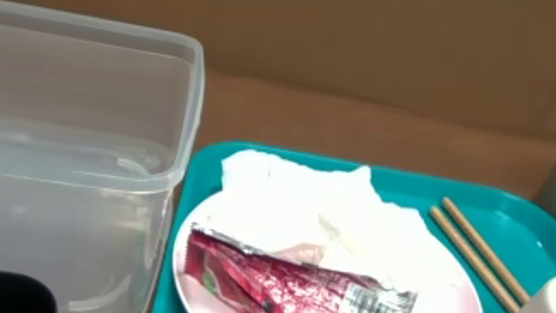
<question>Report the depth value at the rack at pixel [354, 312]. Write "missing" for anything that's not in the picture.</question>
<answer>missing</answer>
